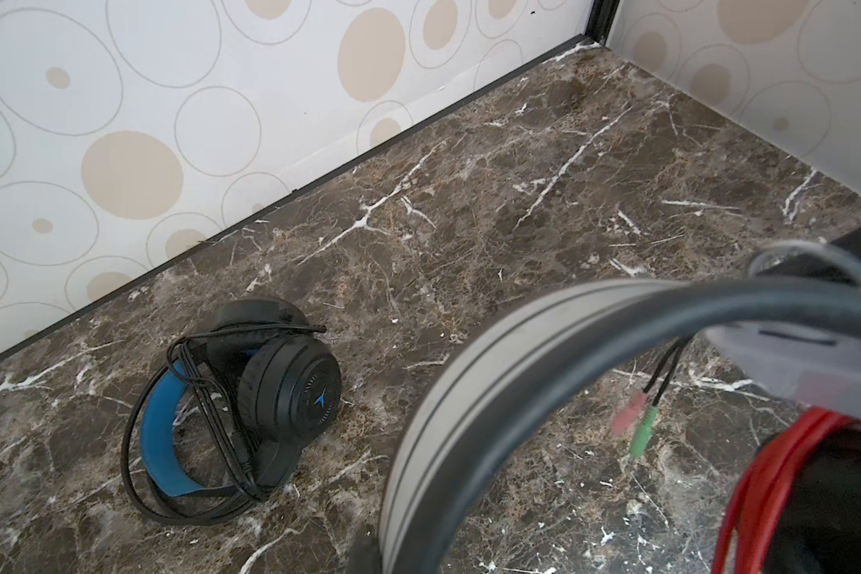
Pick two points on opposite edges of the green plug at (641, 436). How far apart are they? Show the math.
Real size ≈ 5.2 cm
Edge pixels: (633, 456), (655, 406)
Size in the image = √((655 - 633)² + (456 - 406)²) = 55 px
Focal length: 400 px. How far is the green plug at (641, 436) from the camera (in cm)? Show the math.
Depth = focal length · real size / size in the image = 400 · 5.2 / 55 = 37.8 cm
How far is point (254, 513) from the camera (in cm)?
38.2
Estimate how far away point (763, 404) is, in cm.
37.7
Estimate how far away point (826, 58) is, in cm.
49.1
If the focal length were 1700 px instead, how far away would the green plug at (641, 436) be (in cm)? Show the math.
Depth = focal length · real size / size in the image = 1700 · 5.2 / 55 = 160.7 cm
